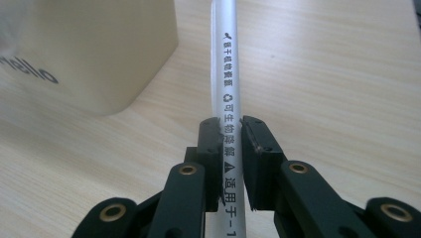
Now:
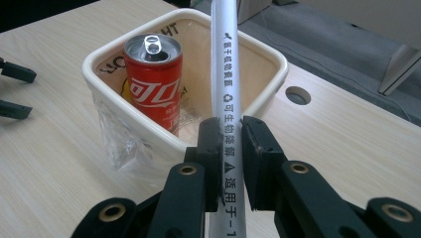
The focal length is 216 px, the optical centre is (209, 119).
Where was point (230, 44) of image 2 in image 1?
moved
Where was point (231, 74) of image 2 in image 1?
moved
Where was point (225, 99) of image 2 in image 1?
moved
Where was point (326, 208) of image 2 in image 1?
on the gripper
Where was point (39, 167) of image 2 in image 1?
out of view
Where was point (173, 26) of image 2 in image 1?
out of view
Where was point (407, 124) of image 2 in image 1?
out of view
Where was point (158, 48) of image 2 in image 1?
out of view
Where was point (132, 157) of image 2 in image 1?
out of view
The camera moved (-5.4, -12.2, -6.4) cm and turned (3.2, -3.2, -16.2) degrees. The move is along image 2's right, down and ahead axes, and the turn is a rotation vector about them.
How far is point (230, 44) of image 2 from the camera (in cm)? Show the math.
Same point in image 1: it moved, so can't triangulate
Depth by eye ≈ 12.3 cm
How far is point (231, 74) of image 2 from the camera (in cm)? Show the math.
Same point in image 1: it moved, so can't triangulate
Depth by eye ≈ 11.4 cm
